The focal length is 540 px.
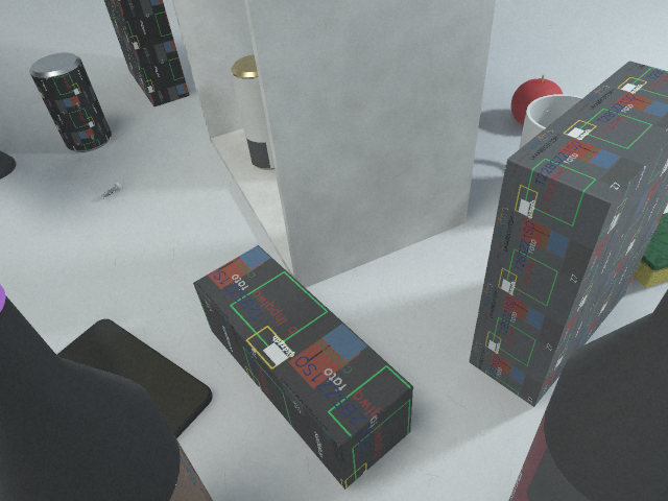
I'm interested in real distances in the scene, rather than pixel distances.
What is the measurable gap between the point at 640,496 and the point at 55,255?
607 millimetres

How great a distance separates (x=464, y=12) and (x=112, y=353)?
1.423ft

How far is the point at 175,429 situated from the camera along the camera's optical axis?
17.52 inches

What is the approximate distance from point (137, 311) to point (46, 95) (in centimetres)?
35.9

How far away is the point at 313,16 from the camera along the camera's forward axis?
14.94 inches

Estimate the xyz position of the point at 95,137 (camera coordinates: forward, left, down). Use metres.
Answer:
(0.764, 0.339, -0.161)

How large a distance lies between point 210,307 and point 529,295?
0.26 meters

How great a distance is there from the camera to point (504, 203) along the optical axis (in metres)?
0.35

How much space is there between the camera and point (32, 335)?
0.646 feet

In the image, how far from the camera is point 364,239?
552 millimetres

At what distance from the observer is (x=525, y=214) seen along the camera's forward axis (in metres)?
0.34

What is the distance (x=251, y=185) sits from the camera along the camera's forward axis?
67.5 centimetres

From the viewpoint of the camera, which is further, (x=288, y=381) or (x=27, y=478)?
(x=288, y=381)

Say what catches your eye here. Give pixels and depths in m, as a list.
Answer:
- can (71,101): 0.718 m
- box (308,363): 0.407 m

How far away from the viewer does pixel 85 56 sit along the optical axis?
39.86 inches

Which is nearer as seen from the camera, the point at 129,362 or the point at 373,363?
the point at 373,363

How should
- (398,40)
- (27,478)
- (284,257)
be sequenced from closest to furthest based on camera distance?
1. (27,478)
2. (398,40)
3. (284,257)

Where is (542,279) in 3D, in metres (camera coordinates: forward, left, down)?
(0.359, -0.139, 0.019)
